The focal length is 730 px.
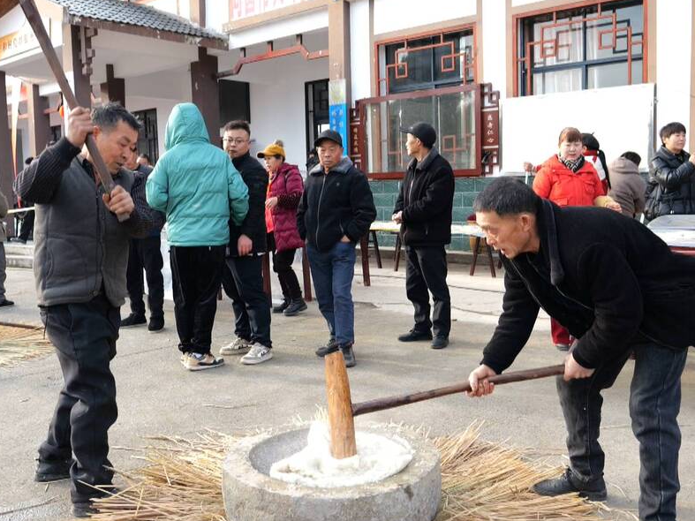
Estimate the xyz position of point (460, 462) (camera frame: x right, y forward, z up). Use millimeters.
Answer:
(485, 3150, -866)

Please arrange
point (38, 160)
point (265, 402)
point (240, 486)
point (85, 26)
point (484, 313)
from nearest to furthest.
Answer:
1. point (240, 486)
2. point (38, 160)
3. point (265, 402)
4. point (484, 313)
5. point (85, 26)

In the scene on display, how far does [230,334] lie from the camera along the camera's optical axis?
251 inches

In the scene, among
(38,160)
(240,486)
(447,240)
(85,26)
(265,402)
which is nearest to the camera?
(240,486)

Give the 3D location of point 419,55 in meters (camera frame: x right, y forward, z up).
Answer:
(1.03, 10.43, 2.92)

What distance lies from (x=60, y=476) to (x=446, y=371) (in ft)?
8.37

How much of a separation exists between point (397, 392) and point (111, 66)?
11842 millimetres

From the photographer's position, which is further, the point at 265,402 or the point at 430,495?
the point at 265,402

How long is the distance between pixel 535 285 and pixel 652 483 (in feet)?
2.58

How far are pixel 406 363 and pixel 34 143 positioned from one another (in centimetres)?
1280

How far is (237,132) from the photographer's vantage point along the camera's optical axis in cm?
552

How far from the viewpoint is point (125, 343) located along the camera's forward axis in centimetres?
607

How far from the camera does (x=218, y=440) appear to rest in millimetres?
3613

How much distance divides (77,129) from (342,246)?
2.67 m

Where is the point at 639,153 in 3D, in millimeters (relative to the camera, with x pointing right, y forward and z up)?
(3360, 8462, 1233)

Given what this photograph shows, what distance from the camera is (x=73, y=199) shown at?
9.92 feet

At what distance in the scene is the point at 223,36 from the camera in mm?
12900

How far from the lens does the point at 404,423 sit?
392cm

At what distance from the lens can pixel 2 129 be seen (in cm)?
1481

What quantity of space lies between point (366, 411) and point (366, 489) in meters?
0.36

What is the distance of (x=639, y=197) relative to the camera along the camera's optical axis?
624 cm

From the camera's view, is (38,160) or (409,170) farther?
(409,170)

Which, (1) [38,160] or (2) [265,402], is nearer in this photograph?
(1) [38,160]
